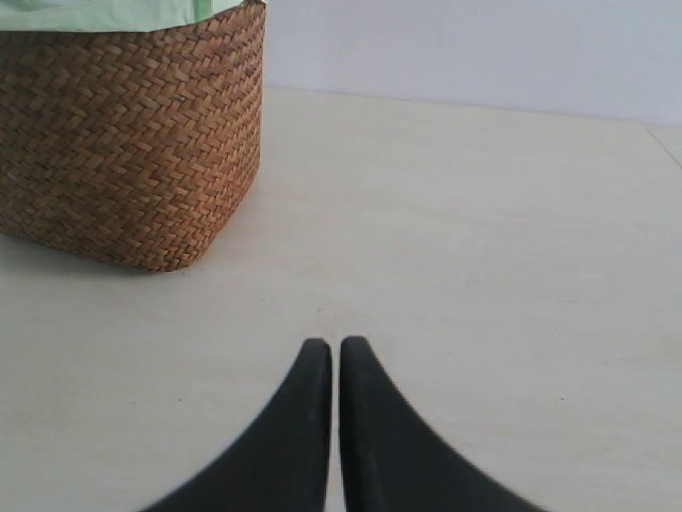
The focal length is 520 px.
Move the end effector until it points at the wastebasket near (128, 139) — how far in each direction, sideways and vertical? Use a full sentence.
To center the wastebasket near (128, 139) on the tool axis, the gripper moves 11.7 centimetres to the left and 1.8 centimetres up.
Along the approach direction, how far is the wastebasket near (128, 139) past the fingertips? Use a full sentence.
Along the gripper's pointing direction, the wastebasket near (128, 139) lies ahead of the fingertips by 19.9 centimetres.
